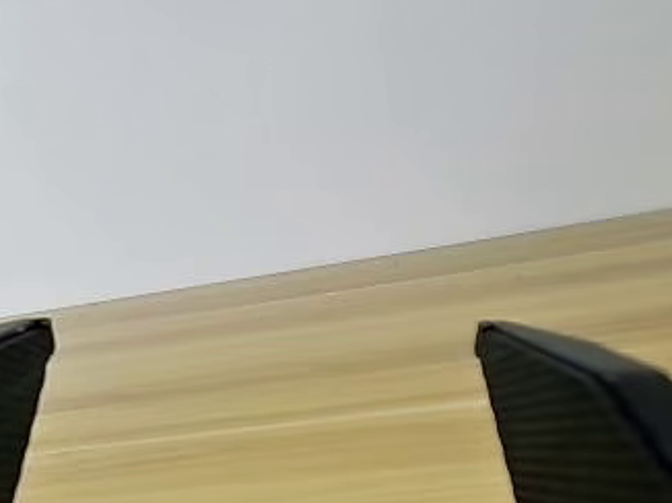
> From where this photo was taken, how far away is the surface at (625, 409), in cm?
~6.8 cm
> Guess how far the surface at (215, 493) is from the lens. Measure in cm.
~28.1 cm
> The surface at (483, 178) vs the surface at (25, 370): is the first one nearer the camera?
No
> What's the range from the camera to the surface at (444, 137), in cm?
~57.6 cm
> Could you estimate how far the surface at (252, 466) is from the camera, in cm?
~30.0 cm
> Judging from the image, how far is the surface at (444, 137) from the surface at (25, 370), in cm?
~52.3 cm
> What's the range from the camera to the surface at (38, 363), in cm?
~9.1 cm
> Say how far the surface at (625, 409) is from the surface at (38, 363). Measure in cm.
~7.8 cm
